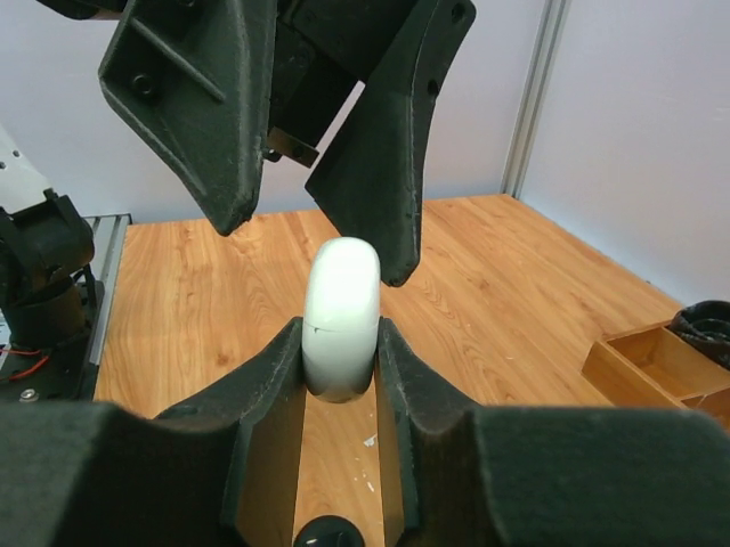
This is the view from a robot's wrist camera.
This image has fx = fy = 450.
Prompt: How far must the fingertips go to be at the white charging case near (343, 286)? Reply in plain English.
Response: About 36 millimetres.

